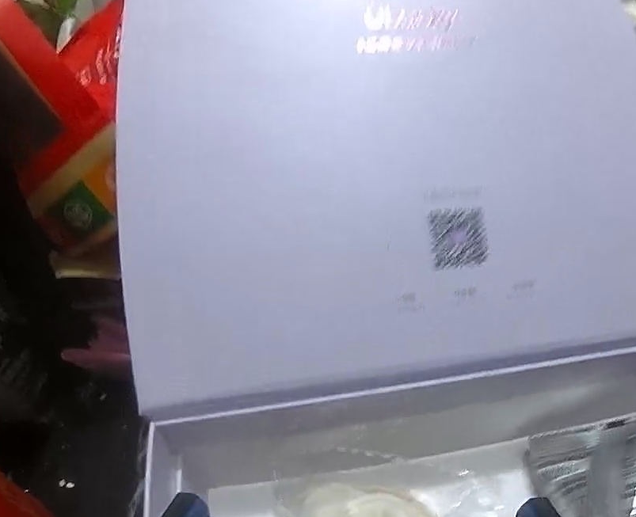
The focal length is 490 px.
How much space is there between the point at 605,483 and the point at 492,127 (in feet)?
0.42

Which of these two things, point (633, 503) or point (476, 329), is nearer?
point (633, 503)

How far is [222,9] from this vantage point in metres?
0.17

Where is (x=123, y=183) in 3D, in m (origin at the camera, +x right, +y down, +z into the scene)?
(-0.067, -0.029, 0.159)

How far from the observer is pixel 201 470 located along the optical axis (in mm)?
169

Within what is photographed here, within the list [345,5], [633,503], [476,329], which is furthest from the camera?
[345,5]

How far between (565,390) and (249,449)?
121mm

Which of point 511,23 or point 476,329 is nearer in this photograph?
point 476,329

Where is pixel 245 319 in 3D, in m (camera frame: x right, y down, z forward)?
(-0.023, 0.019, 0.152)

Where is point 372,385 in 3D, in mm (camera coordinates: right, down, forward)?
(17, 40, 149)

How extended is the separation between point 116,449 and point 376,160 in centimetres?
17.2

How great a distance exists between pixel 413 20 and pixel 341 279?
10.5cm

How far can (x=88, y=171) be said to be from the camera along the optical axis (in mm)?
166

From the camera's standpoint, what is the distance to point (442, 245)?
0.16 meters

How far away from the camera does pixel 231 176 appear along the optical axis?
15.9 cm

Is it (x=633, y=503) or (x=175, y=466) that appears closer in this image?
(x=633, y=503)

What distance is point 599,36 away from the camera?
0.17m

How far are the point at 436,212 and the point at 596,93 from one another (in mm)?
91

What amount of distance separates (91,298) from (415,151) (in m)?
0.15

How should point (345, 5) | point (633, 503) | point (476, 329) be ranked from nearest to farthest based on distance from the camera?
1. point (633, 503)
2. point (476, 329)
3. point (345, 5)

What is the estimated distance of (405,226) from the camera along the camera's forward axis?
0.16 metres

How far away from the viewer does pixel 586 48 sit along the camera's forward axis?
0.17m

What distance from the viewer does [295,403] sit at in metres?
0.15
